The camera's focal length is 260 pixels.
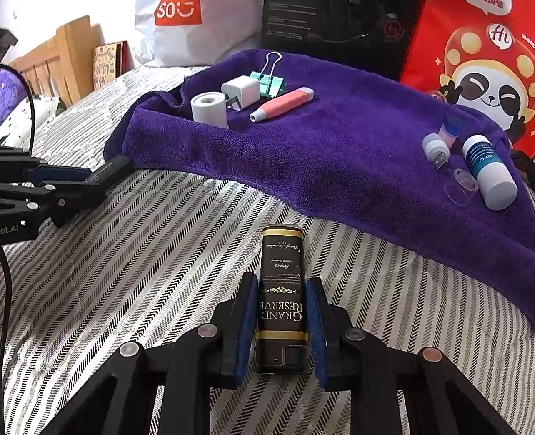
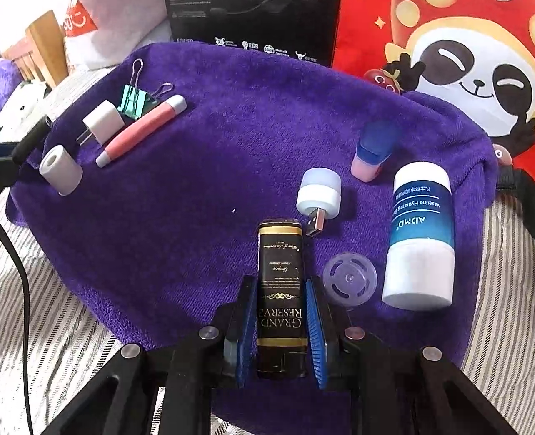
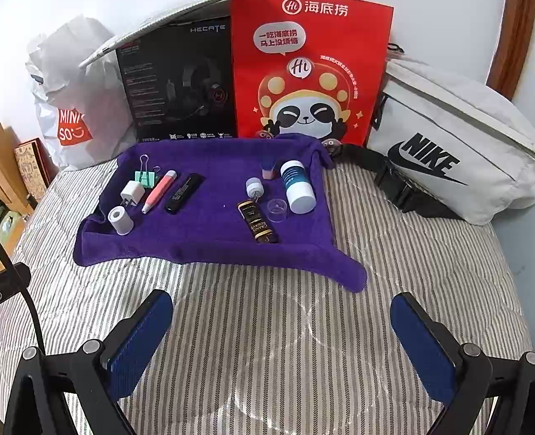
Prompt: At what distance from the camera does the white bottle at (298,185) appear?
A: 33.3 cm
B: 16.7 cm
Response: A

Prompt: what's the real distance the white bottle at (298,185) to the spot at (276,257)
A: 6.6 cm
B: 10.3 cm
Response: B

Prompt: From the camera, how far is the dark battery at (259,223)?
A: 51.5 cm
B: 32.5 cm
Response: B

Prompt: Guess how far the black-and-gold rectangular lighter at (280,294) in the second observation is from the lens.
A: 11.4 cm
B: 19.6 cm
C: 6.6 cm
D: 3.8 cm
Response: A

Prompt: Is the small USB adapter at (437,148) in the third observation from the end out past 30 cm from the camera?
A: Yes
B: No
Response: B

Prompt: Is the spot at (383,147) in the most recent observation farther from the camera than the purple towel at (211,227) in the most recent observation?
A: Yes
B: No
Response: A

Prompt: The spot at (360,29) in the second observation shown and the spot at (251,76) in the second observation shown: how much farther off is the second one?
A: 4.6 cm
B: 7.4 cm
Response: A

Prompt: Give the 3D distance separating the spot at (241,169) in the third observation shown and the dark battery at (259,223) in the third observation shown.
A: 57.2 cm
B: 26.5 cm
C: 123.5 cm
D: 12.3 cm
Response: D

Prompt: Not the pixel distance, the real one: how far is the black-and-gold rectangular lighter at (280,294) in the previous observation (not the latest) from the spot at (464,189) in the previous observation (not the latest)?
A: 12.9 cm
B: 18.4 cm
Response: A

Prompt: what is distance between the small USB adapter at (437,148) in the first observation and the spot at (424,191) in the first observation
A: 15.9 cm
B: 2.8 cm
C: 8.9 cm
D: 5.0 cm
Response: D

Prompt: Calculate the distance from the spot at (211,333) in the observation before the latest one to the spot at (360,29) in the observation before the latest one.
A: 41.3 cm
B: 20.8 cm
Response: B

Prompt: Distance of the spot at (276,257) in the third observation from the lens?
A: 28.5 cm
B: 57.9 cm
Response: A

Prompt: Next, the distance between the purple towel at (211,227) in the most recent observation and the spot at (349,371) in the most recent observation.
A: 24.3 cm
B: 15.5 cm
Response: A

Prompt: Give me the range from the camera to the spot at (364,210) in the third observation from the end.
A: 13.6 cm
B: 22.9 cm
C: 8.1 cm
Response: A

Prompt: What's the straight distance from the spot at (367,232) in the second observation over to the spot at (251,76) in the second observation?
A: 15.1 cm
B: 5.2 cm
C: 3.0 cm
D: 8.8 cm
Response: A

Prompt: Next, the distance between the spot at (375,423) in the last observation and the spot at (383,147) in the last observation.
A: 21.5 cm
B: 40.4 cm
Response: B

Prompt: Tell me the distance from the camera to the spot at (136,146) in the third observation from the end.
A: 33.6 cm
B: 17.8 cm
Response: B

